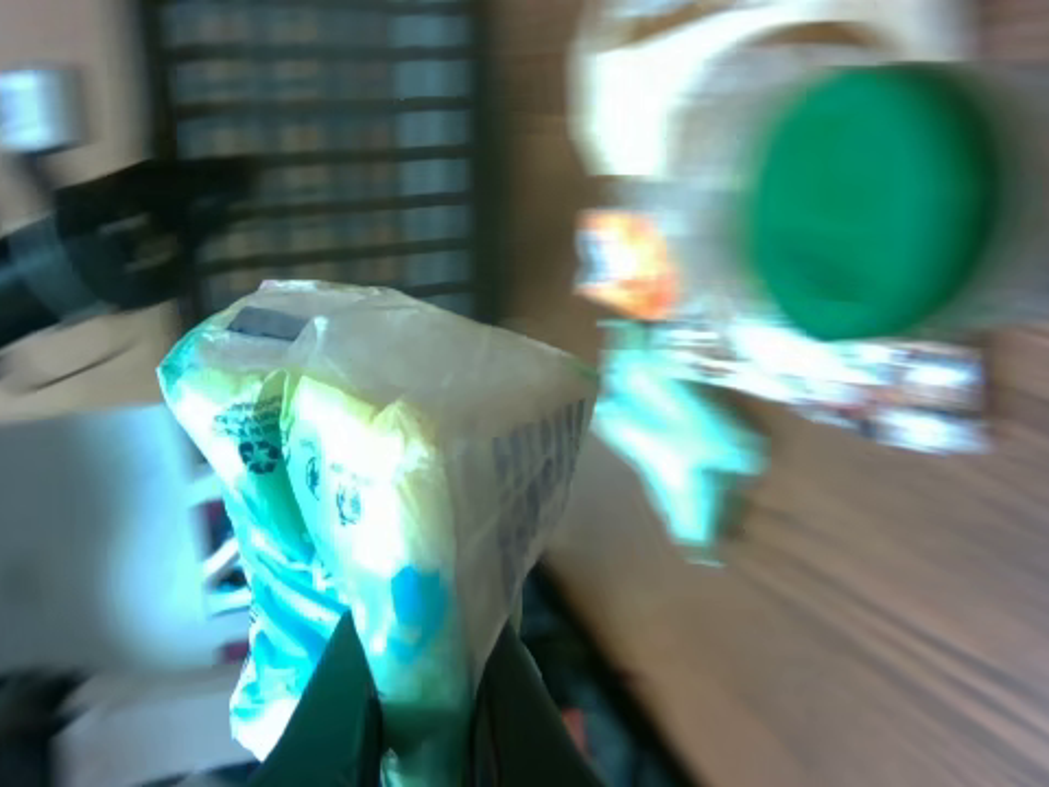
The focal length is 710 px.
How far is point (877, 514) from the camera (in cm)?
26.7
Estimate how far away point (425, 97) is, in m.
0.541
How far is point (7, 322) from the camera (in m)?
0.395
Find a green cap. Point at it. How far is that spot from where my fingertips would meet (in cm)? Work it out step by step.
Where the fingertips would meet: at (449, 650), depth ≈ 9.5 cm
Green cap: at (873, 210), depth ≈ 15.7 cm
Ahead = object depth - fingertip depth = 15.7 - 9.5 = 6.2 cm
Right of the fingertips ≈ 9.5 cm
Down from the fingertips ≈ -7.5 cm
Total distance = √(ahead² + right² + down²) = √(6.2² + 9.5² + (-7.5)²) = 13.6 cm
